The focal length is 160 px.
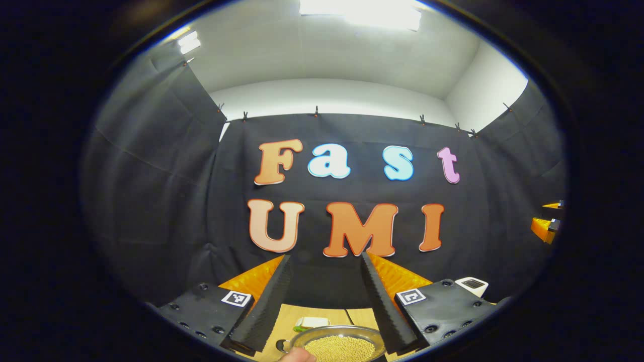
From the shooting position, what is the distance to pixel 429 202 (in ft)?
2.32

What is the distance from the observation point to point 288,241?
0.71 metres

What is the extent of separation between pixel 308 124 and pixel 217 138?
2.267 ft

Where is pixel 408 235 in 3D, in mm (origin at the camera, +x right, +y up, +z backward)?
(427, -298, -668)

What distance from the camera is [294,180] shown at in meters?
0.85

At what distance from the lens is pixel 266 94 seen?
2.19 metres

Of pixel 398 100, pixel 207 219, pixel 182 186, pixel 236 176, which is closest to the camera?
pixel 182 186

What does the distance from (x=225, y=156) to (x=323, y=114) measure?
76.1 cm

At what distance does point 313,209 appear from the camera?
0.77m

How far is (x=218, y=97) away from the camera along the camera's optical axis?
7.547 feet

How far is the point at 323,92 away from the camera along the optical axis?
6.932 ft

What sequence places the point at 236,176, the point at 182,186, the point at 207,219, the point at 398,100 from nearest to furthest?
the point at 182,186, the point at 207,219, the point at 236,176, the point at 398,100

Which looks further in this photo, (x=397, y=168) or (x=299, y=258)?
(x=397, y=168)

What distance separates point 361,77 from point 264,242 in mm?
2860

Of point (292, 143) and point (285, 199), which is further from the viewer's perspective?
point (292, 143)

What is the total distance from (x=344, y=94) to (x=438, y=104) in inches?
68.52

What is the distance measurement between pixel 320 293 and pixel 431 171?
973mm

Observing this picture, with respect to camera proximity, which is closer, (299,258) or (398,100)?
(299,258)

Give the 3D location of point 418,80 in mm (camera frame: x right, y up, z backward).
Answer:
(1593, 1877, -1749)

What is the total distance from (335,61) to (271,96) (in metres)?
1.21

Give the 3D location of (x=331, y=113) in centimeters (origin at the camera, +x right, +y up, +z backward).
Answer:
(7.6, 56.1, -106.6)

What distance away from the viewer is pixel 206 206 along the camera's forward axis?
0.73 meters

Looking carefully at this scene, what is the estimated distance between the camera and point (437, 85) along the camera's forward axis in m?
1.66
